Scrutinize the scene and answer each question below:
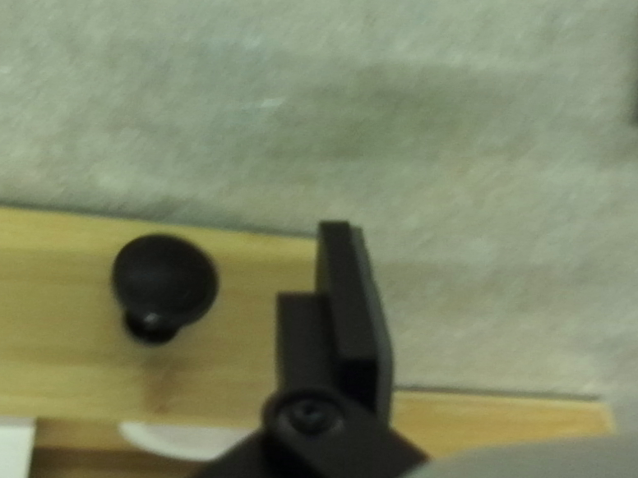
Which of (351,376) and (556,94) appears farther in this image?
(556,94)

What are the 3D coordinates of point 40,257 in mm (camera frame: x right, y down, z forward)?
(-86, 6, 265)

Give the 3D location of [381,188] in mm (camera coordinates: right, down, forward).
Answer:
(21, -17, 297)

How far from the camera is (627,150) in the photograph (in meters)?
0.295

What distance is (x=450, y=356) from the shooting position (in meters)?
0.397

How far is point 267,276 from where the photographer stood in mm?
289

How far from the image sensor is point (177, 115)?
25.7 centimetres

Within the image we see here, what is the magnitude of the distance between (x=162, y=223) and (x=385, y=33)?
0.103 m

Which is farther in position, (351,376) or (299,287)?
(299,287)

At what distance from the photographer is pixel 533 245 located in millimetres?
334

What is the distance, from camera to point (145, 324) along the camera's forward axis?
0.259 metres

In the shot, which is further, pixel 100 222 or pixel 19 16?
pixel 100 222

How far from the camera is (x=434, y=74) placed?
0.256 m

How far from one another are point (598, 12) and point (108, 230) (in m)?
0.160

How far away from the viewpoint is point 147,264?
247 mm

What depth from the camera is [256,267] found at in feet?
0.950

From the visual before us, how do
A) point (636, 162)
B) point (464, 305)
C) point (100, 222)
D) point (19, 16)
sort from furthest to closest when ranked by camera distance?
1. point (464, 305)
2. point (636, 162)
3. point (100, 222)
4. point (19, 16)

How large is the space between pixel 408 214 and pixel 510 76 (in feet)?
0.221

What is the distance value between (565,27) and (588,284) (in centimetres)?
14.1

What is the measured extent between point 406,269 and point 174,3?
0.152m

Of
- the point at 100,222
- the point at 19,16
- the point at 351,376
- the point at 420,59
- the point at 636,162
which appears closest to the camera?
the point at 351,376

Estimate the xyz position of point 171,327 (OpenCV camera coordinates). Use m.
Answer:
(-0.045, 0.027, 0.262)

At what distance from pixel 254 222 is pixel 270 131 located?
1.78 inches
